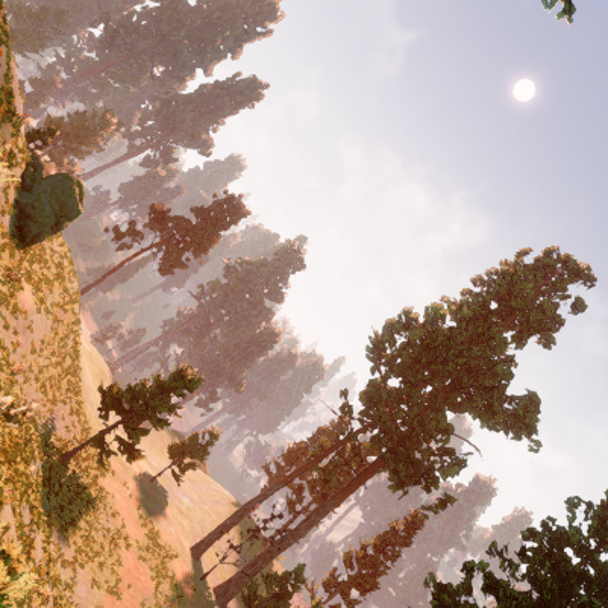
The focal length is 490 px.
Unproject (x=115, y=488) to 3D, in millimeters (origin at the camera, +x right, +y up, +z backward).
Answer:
(-11719, -11649, -34672)

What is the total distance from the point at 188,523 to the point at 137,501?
1033 cm

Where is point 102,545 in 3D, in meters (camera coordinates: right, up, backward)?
(-10.68, -12.96, -29.87)

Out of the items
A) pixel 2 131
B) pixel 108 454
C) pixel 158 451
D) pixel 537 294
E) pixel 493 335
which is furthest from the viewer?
pixel 158 451

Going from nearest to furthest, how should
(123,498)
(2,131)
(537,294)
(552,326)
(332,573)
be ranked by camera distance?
(2,131) < (123,498) < (552,326) < (537,294) < (332,573)

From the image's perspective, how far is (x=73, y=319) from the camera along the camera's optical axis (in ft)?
111

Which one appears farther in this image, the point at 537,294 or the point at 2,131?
the point at 537,294

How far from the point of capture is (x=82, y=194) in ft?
90.8

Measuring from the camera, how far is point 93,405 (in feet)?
129

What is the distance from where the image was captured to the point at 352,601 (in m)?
51.3

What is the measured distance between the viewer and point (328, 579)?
5306 cm

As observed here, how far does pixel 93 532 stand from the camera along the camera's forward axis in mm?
30024

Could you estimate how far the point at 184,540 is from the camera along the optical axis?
129 feet

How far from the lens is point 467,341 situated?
41.3 metres

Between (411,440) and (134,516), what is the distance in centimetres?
2098

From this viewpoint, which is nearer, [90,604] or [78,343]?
[90,604]

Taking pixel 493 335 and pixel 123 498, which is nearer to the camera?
pixel 123 498

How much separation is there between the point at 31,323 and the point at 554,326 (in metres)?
40.7

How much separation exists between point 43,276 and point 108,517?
48.4 feet

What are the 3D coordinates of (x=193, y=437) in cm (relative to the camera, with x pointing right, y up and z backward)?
(-870, -1074, -4326)

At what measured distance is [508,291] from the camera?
139ft

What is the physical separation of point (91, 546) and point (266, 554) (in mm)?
14634

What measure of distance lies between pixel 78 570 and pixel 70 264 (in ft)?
57.7
